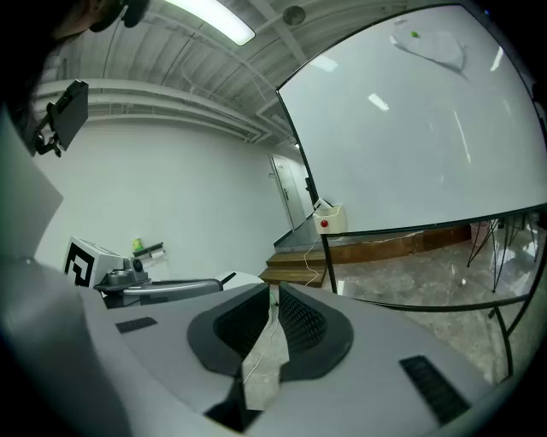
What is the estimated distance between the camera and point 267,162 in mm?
2830

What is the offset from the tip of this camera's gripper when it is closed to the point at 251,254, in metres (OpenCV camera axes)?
(-0.337, 0.505, 1.792)

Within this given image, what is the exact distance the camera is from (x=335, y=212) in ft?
1.726

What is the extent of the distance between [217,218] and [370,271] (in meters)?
1.980

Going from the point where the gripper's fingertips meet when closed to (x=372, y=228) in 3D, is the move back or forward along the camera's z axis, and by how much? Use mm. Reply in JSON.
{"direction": "forward", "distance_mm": 348}

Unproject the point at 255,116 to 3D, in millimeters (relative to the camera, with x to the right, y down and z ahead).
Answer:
(-338, -1799, 1907)

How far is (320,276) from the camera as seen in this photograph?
1.403 meters

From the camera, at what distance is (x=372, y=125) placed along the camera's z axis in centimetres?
33.9

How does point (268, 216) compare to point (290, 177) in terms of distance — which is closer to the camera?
point (268, 216)

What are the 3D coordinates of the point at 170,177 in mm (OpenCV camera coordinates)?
(-1130, -450, 1142)

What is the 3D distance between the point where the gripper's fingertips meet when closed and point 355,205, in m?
0.525

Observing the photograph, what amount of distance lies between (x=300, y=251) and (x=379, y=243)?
1.173 metres

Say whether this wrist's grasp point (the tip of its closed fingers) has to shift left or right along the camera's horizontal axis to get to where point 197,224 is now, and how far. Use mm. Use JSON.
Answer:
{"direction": "left", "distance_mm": 856}

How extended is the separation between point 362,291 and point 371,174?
122.0cm

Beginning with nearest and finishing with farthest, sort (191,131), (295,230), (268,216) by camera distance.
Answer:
(191,131) < (268,216) < (295,230)

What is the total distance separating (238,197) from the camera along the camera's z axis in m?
1.910

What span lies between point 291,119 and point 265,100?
161.9cm

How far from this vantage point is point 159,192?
40.49 inches

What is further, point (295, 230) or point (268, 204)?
point (295, 230)

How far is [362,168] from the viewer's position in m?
0.422

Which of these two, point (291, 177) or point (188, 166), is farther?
point (291, 177)

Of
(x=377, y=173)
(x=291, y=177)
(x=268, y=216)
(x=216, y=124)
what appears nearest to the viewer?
(x=377, y=173)

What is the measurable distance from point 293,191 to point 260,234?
75.22 inches

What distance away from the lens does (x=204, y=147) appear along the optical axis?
1565 millimetres

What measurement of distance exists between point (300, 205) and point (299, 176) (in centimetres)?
112.5

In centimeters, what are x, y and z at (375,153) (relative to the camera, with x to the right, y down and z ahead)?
(37.1, -23.9, 36.9)

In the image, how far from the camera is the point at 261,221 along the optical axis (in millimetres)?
2234
